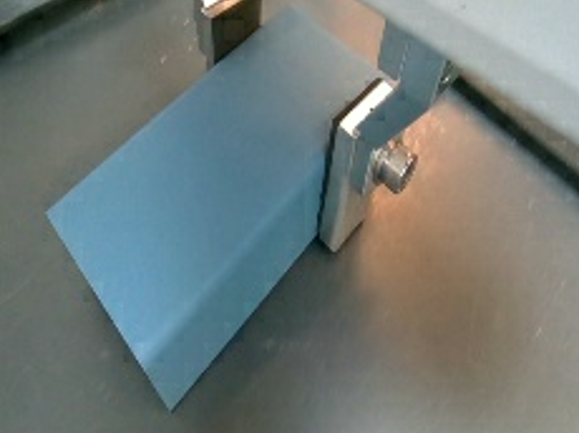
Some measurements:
- Measure longest side of the block seen at [179, 235].
- My estimate is 10.7cm.
